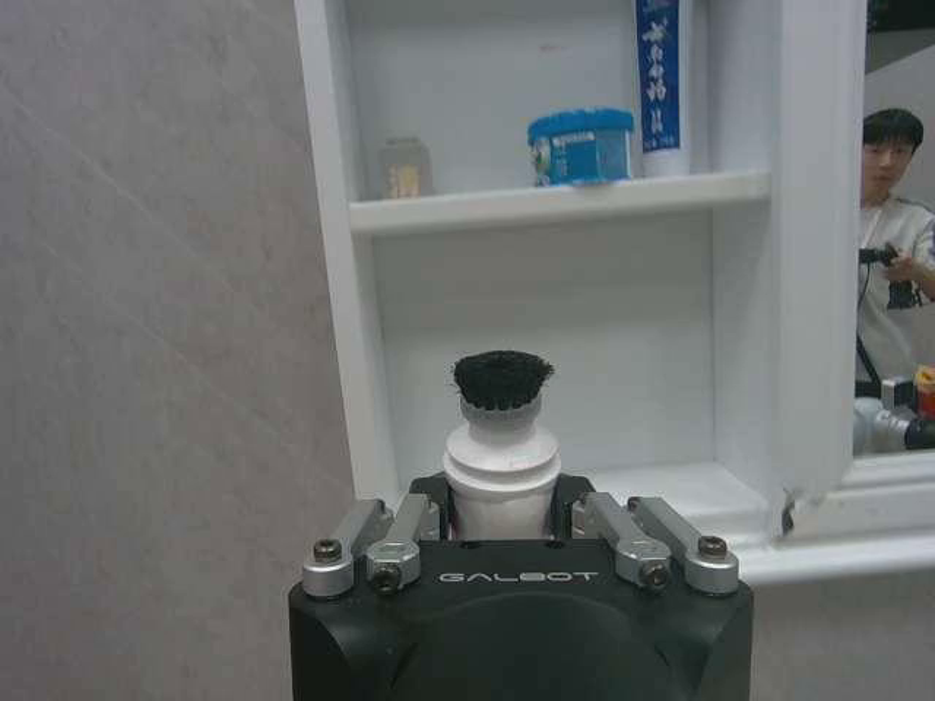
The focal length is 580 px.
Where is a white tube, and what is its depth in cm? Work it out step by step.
Location: (669, 81)
Edges: (639, 89), (688, 89)
Apparent size = 688 - 639 = 49 px
Real size ≈ 3.4 cm
Distance = focal length * real size / apparent size = 580 * 3.4 / 49 = 40.2 cm
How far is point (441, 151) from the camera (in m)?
0.412
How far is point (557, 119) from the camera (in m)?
0.336
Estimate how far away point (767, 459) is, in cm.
39.5
